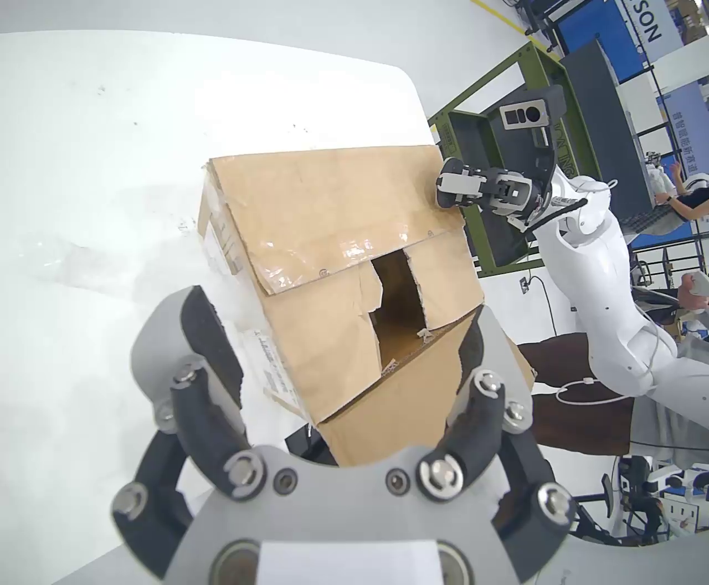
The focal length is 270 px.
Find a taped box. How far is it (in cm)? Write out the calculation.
Location: (360, 277)
Edge pixels: (334, 150), (349, 424)
Size in the image = sqrt((349 - 334)^2 + (424 - 150)^2) = 274 px
Physical size: about 27.1 cm
Depth = focal length * physical size / size in the image = 270 * 27.1 / 274 = 26.7 cm
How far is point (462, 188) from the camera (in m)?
0.309
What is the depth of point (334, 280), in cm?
25.2
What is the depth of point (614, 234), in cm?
37.7
